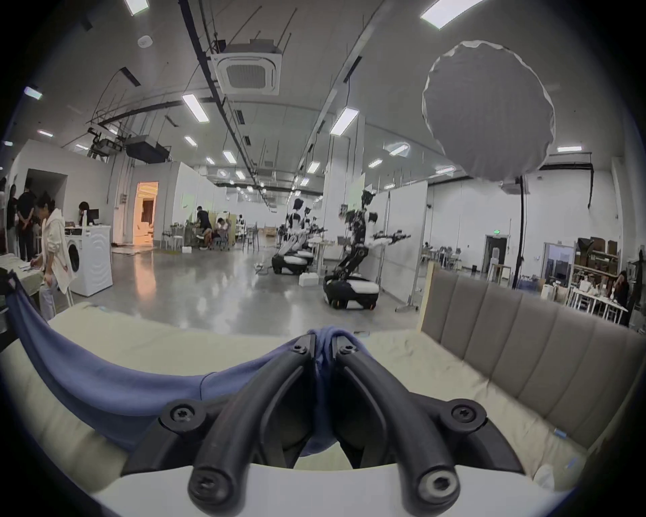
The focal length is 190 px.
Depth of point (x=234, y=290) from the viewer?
2.58 metres
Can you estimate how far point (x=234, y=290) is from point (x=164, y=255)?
3.45 metres
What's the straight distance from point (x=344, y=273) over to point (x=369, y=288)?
0.37 metres
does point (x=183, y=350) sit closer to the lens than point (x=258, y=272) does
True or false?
true
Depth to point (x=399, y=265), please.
2.78 metres
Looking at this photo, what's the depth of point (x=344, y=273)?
2.44 metres
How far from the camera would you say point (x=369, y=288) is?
2.36 metres
